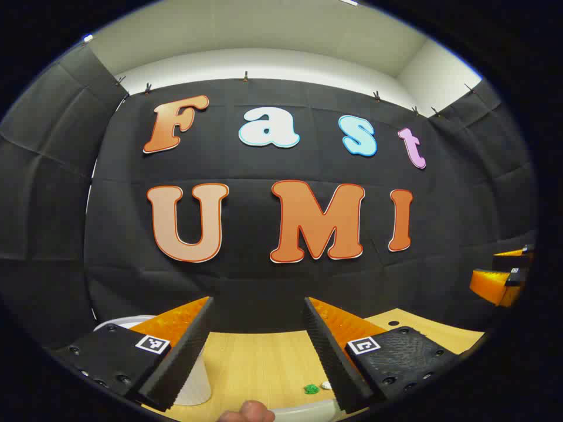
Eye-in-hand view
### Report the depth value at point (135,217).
17.3 in

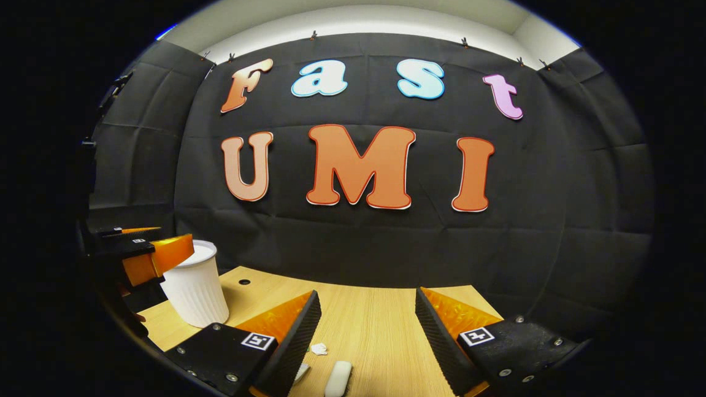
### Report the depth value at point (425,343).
14.1 in

